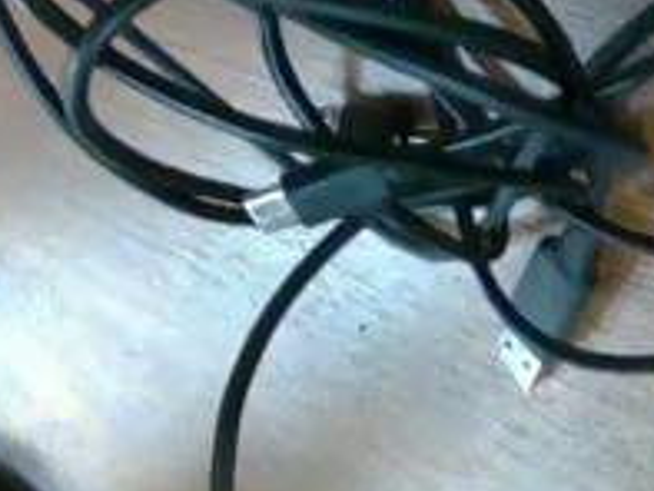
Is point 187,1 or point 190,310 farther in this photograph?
point 190,310

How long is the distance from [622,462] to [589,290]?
0.128 feet

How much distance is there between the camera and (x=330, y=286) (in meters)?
0.29

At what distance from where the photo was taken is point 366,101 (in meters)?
0.25

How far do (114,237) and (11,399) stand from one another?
171mm

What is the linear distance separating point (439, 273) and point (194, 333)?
127 millimetres

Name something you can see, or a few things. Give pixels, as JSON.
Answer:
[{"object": "cables", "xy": [419, 87]}]

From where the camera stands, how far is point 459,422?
259 mm

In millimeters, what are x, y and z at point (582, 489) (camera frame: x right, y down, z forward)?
(56, 53, 232)

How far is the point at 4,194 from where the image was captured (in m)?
0.45

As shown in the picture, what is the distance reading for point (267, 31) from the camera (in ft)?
0.85

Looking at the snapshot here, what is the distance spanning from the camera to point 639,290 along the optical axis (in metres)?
0.20

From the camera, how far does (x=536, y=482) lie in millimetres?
244

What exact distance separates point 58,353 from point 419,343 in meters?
0.23

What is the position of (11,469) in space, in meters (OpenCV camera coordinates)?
(-0.150, 0.108, 0.552)

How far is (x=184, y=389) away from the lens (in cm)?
37.3
